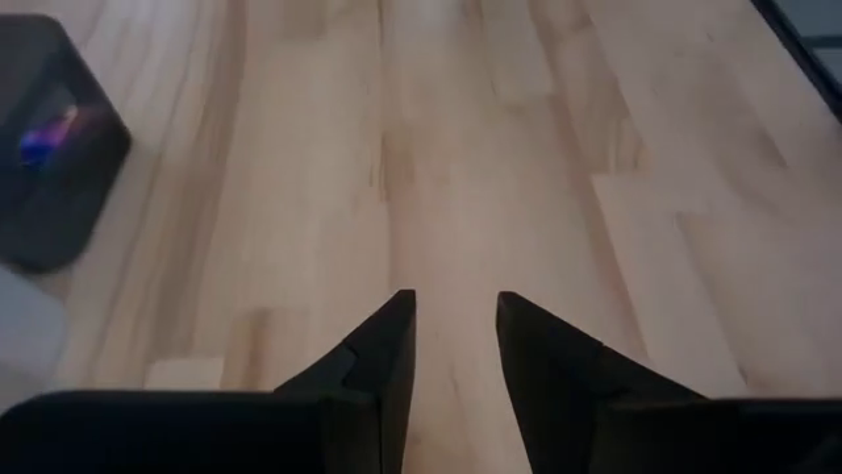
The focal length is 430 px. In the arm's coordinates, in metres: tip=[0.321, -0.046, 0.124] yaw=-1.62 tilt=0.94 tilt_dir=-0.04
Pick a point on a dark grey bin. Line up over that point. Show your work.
Dark grey bin: at (48, 157)
Spot straight below the gripper: (449, 419)
Offset right in the picture ≈ -0.219 m
Offset up in the picture ≈ 0.123 m
Picture right, in the arm's axes = (cos(yaw), sin(yaw)) = (cos(-1.62), sin(-1.62)) = (-0.049, -0.999)
Picture up, in the arm's axes = (-sin(yaw), cos(yaw)) = (0.999, -0.049)
Move = offset right × picture right + offset up × picture up = -0.219 × (-0.049, -0.999) + 0.123 × (0.999, -0.049) = (0.134, 0.213) m
New position = tip + move = (0.321, -0.046) + (0.134, 0.213) = (0.455, 0.167) m
Distance to move = √(0.134² + 0.213²) = 0.252 m
Lined up before moving (within 0.02 m)? 0.252 ≥ 0.02, so no
